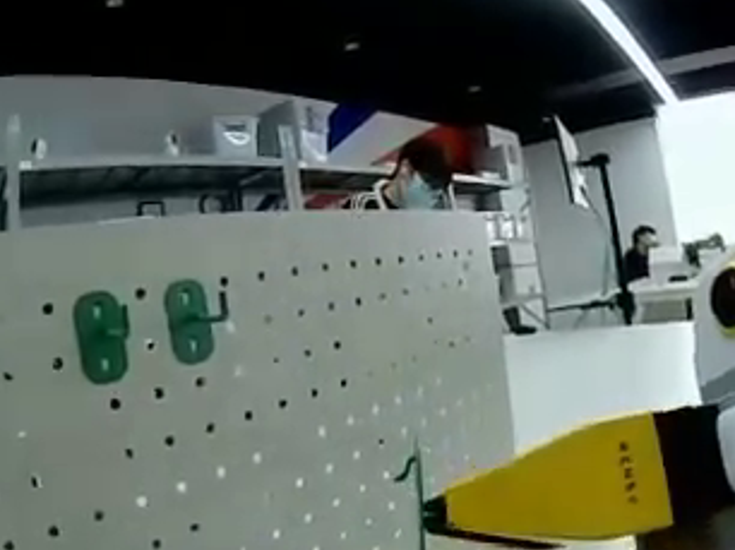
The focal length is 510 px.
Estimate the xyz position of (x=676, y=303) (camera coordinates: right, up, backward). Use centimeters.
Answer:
(223.1, -16.5, -320.1)

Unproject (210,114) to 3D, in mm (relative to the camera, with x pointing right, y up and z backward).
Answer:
(-1018, 1047, -3063)

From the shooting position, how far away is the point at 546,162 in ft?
17.015

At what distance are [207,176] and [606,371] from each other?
2268mm

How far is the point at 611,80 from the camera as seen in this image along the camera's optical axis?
4.264 m

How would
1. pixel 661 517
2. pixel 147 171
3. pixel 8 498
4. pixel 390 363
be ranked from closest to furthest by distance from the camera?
pixel 661 517
pixel 8 498
pixel 390 363
pixel 147 171

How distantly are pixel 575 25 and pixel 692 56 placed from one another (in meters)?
1.274

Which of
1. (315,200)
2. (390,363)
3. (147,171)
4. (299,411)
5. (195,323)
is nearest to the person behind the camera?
(195,323)

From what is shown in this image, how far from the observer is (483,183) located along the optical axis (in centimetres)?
409.4

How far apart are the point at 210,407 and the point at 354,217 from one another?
16.8 cm

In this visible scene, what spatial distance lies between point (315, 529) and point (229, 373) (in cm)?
12.0

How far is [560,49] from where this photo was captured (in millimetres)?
3864

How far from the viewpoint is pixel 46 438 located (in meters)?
0.196

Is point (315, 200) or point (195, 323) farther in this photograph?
point (315, 200)

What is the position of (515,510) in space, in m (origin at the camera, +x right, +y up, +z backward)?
(0.032, -0.050, -0.098)

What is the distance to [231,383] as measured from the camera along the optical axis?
0.275 meters

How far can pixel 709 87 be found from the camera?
4.238 m

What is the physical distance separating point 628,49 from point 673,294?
189.8 centimetres

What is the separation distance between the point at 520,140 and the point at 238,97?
3.269 meters

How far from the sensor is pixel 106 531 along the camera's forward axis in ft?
0.678

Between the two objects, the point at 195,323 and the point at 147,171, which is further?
the point at 147,171

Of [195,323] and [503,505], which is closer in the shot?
[503,505]

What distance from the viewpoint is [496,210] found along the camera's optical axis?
4.518 meters
